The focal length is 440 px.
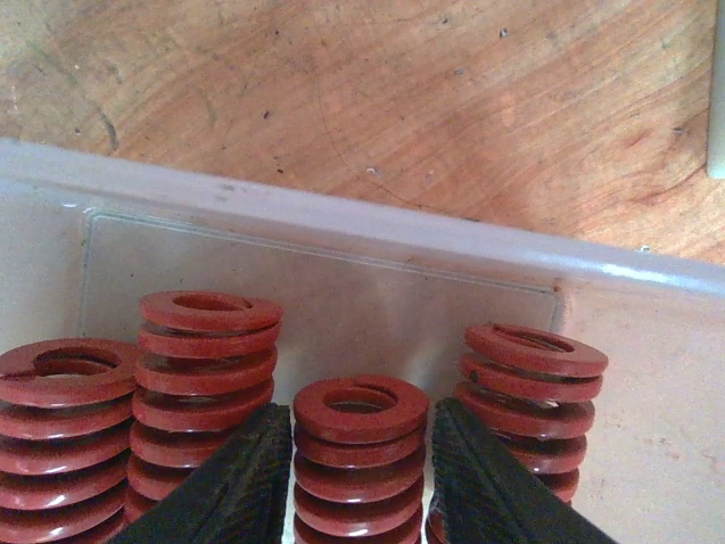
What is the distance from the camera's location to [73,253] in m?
0.114

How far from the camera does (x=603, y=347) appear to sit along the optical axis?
11.9cm

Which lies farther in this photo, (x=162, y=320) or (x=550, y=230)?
(x=550, y=230)

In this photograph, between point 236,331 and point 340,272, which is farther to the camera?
point 340,272

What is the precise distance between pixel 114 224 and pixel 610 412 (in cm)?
14.2

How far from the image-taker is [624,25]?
0.108m

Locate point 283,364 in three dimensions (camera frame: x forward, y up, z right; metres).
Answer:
(0.118, -0.025, -0.021)

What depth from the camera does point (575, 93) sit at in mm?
110

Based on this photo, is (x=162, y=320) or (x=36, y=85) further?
(x=36, y=85)

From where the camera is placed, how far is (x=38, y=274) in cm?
11.5

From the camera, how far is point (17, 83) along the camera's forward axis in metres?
0.109

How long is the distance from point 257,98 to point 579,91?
0.265 ft

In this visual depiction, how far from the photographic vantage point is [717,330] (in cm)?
11.8

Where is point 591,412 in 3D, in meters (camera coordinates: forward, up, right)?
(0.092, -0.029, 0.048)

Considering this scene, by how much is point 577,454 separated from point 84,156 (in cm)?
13.5

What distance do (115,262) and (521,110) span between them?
0.111 m

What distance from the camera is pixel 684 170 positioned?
11.3cm

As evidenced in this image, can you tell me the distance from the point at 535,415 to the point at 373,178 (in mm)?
66

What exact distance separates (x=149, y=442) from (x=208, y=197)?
0.193 feet

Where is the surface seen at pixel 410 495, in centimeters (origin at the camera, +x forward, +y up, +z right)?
(9.0, -4.6, 1.0)

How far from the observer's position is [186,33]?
4.25 inches
